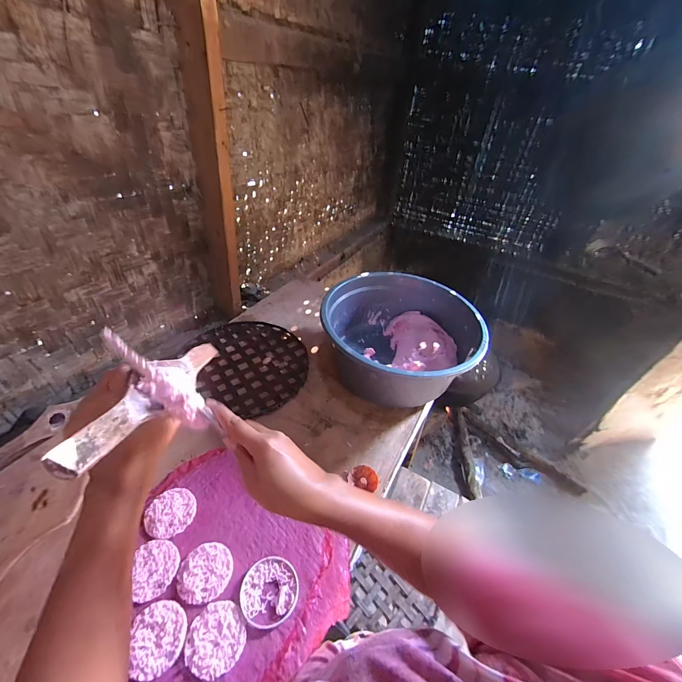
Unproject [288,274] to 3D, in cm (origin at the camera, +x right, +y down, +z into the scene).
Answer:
(-24.0, -30.5, 142.2)

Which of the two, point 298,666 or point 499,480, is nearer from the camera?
point 298,666

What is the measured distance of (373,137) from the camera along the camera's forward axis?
5.835ft

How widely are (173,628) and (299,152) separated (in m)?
1.338

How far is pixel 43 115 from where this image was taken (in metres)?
0.569

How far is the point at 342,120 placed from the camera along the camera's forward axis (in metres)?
1.324

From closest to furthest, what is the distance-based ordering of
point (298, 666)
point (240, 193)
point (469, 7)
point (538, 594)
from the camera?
point (298, 666), point (240, 193), point (469, 7), point (538, 594)

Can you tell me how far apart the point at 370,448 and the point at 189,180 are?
853 millimetres

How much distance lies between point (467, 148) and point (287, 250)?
1200 millimetres

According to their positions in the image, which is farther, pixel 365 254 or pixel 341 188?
pixel 365 254

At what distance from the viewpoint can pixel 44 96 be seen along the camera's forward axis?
560mm

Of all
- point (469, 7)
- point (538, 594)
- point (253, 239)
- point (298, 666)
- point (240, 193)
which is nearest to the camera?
point (298, 666)

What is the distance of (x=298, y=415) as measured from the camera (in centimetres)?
76.1

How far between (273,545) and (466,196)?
6.584ft

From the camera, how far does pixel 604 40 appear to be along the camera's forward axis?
4.215 ft

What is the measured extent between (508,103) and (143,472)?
2054 mm

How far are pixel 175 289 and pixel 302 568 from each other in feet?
2.822

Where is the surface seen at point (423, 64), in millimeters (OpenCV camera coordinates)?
(432, -1442, 1617)

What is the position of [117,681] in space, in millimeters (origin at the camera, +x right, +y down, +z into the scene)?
(-193, 293, 266)

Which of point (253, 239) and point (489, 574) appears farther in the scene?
point (489, 574)

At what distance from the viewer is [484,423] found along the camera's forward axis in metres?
1.893

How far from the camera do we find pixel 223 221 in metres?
0.904

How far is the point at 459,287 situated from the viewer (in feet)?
6.865
